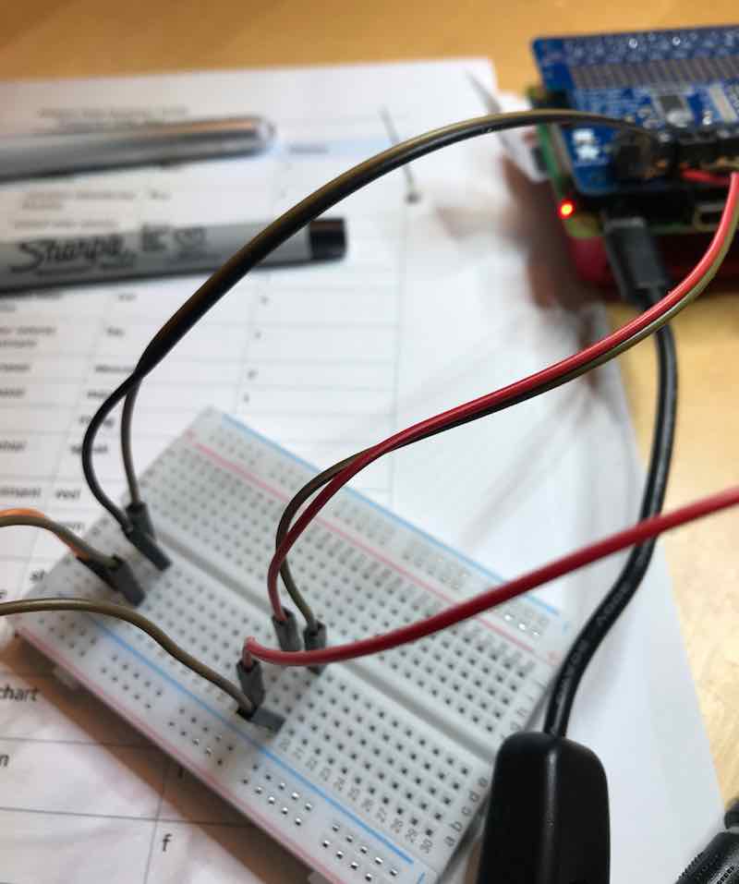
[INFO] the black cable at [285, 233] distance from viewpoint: 0.21 m
